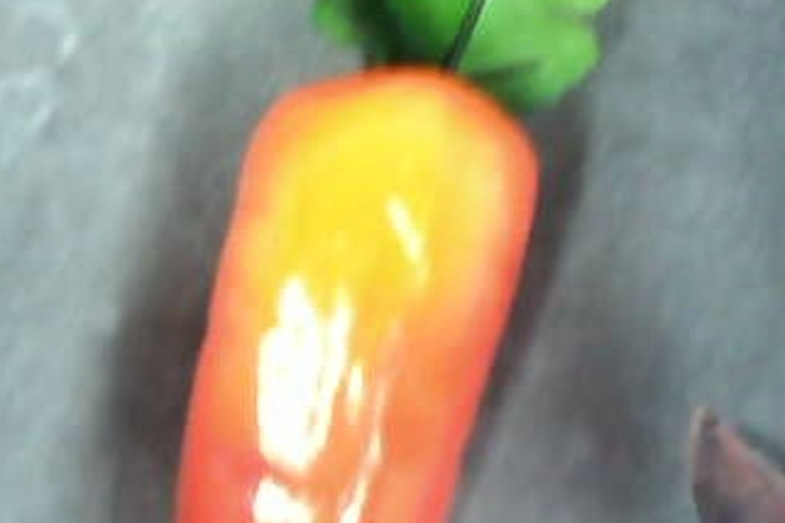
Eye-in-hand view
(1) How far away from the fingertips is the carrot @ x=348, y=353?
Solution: 1.3 cm
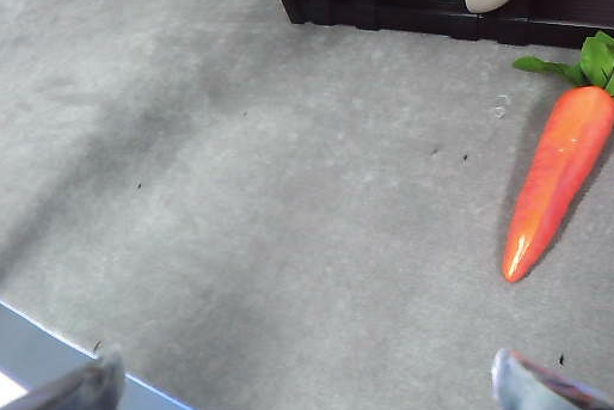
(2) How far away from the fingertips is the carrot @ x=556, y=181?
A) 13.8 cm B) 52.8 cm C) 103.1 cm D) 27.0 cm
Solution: D)
